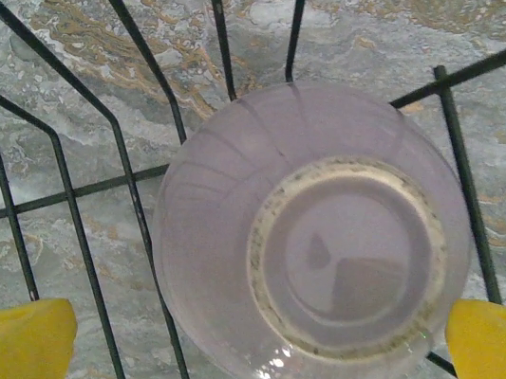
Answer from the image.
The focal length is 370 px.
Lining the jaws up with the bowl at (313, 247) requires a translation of 1.3 cm right and 1.8 cm up.
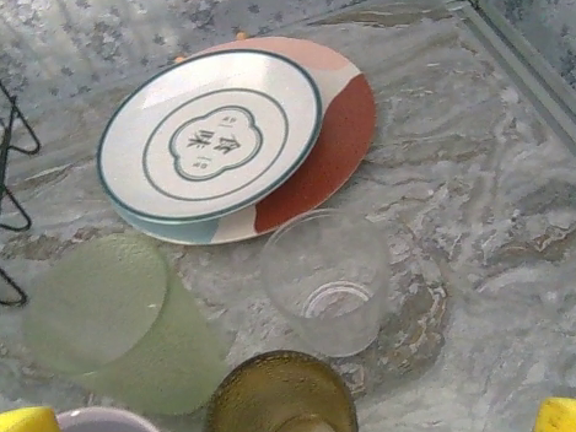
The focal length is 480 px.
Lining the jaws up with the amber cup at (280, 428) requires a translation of 0.7 cm left and 15.6 cm down.
